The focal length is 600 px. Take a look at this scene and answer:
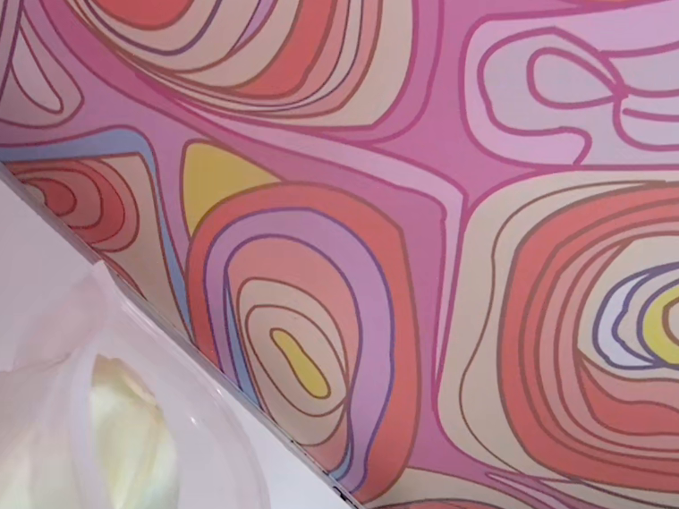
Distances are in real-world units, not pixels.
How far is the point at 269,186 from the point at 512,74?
0.689 ft

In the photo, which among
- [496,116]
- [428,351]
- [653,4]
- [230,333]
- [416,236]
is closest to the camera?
[653,4]

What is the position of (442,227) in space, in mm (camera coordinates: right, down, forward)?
(81, -19, 561)

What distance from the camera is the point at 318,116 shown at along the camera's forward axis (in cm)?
54.2

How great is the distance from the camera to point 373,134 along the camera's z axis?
1.770 ft

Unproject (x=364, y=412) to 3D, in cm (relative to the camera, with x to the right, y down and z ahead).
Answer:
(2.3, 16.2, 66.7)

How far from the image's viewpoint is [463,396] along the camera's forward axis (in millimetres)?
632

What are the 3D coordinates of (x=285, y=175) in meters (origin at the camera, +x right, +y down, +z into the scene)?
(-0.054, -0.067, 0.569)

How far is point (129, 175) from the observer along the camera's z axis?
60.5 centimetres

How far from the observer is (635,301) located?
56.3 cm

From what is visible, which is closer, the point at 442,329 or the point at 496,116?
the point at 496,116

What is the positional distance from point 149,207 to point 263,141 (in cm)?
14.8

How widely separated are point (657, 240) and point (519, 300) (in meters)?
0.10

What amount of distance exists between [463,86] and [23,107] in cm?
43.1

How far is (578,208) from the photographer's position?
537 millimetres

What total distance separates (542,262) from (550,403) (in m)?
0.14

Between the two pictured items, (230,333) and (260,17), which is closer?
(260,17)

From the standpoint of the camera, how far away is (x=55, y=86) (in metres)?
0.58

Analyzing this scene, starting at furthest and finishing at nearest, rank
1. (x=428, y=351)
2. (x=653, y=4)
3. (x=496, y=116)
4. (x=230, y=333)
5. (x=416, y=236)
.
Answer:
(x=230, y=333) > (x=428, y=351) > (x=416, y=236) > (x=496, y=116) > (x=653, y=4)

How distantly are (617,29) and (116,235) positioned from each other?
0.47 meters

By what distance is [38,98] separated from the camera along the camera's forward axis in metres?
0.59

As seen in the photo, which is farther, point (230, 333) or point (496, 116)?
point (230, 333)

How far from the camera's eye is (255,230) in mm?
600
